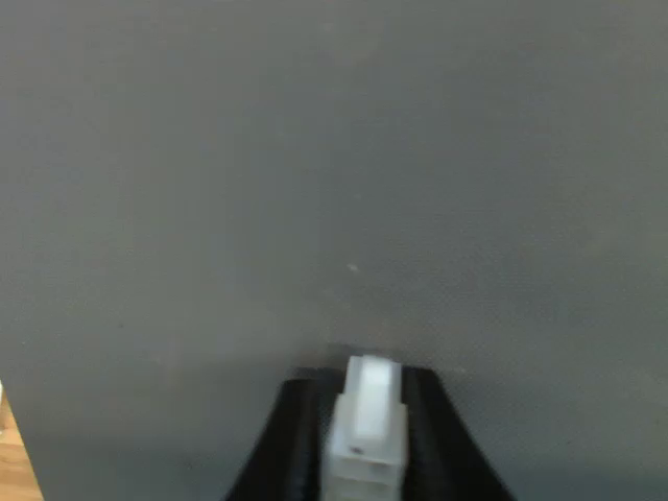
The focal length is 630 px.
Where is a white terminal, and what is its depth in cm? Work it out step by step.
Location: (365, 453)
Edges: (330, 428), (406, 428)
Apparent size = 406 − 330 = 76 px
Real size ≈ 1.3 cm
Distance = focal length × real size / apparent size = 630 × 1.3 / 76 = 10.8 cm
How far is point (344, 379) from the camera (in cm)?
12.7
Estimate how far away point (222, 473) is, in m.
0.146
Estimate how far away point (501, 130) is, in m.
0.098
